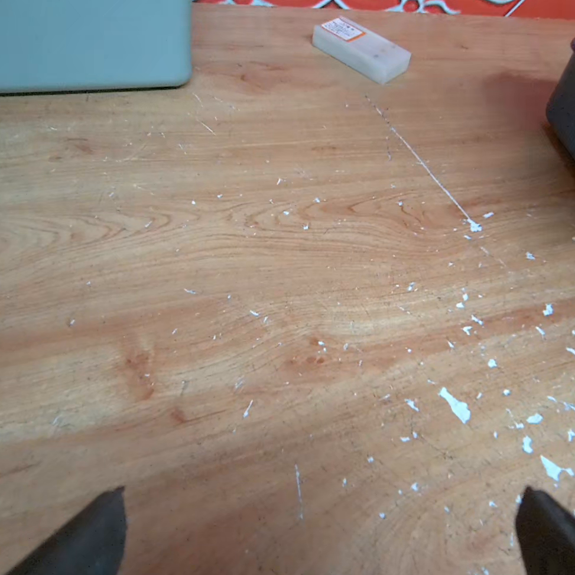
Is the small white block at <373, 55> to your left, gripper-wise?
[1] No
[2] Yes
1
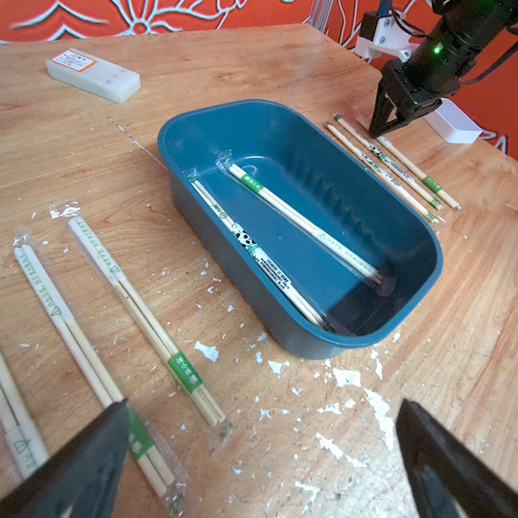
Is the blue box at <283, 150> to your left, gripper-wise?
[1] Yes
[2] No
2
